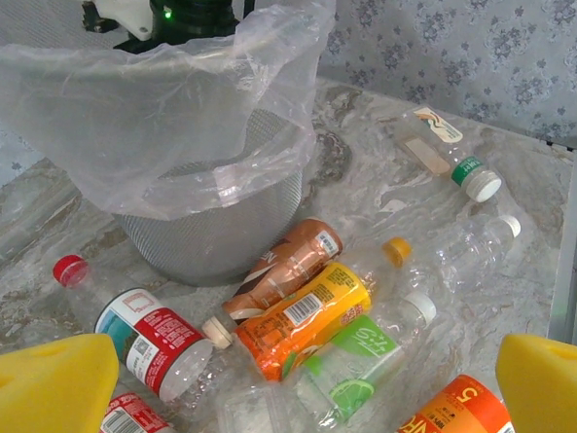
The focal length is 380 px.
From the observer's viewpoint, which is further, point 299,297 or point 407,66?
point 407,66

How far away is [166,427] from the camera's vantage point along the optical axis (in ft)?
1.02

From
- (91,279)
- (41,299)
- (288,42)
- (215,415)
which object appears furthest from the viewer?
(41,299)

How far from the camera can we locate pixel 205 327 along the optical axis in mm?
375

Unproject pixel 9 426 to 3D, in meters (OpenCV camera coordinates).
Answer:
(-0.046, 0.035, 0.064)

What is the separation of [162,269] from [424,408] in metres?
0.29

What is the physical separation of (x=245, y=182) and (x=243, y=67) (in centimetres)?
11.3

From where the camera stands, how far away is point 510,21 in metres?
0.55

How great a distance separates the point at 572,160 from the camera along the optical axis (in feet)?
1.77

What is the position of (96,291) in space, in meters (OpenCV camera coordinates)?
(-0.195, 0.076, 0.393)

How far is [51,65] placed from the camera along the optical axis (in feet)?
0.67

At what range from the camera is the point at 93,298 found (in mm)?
388

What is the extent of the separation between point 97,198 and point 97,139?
1.79 inches

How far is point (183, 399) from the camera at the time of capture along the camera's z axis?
1.086 ft

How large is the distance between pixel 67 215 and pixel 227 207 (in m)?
0.30

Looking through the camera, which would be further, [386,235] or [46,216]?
[46,216]

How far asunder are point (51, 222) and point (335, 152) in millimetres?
399

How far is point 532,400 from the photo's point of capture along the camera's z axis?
78 millimetres

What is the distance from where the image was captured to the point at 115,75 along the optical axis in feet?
0.67

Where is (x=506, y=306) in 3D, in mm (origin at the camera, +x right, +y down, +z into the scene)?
(236, 98, 404)

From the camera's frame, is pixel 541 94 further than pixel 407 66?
No

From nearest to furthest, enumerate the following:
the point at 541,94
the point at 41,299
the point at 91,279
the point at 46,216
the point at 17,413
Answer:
the point at 17,413
the point at 91,279
the point at 41,299
the point at 46,216
the point at 541,94

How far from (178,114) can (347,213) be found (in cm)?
31.4
